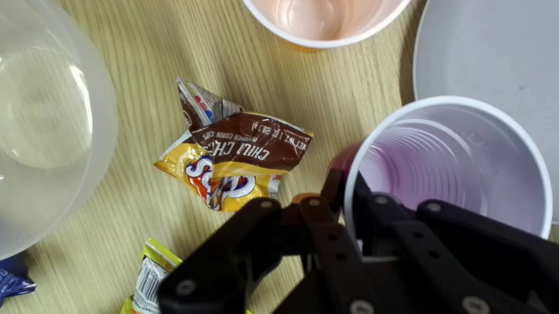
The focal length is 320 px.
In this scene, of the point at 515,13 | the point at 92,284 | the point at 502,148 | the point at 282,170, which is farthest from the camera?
the point at 92,284

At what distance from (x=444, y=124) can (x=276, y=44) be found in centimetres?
16.0

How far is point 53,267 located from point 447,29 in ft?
1.353

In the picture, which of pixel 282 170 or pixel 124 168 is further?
pixel 124 168

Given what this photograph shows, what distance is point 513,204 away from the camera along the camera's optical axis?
0.150 meters

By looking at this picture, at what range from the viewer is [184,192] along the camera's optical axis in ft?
0.952

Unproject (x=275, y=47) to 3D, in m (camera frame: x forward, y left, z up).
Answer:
(0.270, 0.005, 0.093)

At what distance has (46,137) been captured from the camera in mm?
283

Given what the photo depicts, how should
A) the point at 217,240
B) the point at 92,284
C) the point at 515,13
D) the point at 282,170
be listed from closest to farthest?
the point at 217,240 → the point at 282,170 → the point at 515,13 → the point at 92,284

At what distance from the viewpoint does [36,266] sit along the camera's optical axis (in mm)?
306

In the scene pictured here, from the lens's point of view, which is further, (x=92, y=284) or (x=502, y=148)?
(x=92, y=284)

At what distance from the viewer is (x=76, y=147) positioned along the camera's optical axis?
0.284 meters

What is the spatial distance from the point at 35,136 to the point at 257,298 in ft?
0.926

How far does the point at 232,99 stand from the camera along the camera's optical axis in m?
0.277

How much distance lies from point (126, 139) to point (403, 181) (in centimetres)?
23.3

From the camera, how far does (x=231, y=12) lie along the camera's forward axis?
0.874 ft

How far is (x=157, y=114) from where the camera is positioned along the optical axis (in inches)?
11.05

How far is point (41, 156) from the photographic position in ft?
0.937

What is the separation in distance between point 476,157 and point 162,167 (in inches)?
8.79

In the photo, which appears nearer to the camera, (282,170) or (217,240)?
(217,240)

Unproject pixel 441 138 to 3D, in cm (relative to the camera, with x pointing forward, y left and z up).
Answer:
(17.4, -8.7, 1.0)

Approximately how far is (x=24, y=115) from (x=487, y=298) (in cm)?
34.9

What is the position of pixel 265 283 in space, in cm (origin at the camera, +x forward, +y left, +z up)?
(11.6, 0.6, -4.6)
